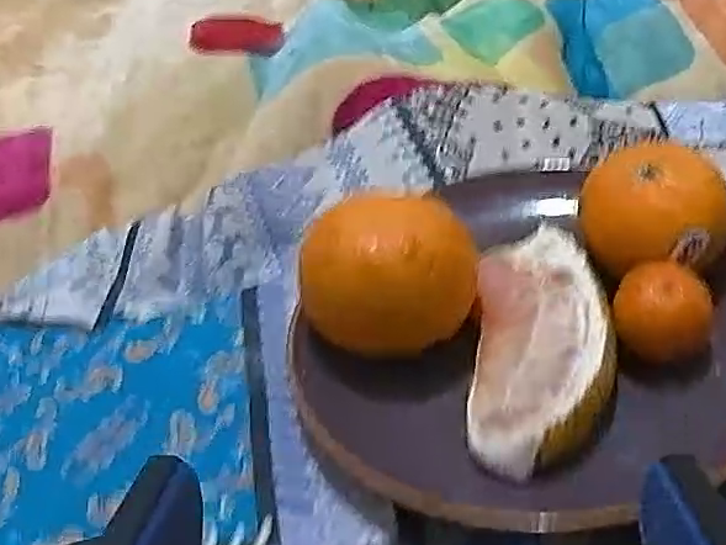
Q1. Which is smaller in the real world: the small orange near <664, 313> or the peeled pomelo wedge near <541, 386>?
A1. The small orange

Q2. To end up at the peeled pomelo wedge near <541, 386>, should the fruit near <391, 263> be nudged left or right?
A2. Right

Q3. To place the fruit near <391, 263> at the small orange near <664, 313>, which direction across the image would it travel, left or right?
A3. Right

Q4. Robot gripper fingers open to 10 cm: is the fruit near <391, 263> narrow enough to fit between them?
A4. Yes

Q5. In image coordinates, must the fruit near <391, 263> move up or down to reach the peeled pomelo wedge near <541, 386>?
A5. Down

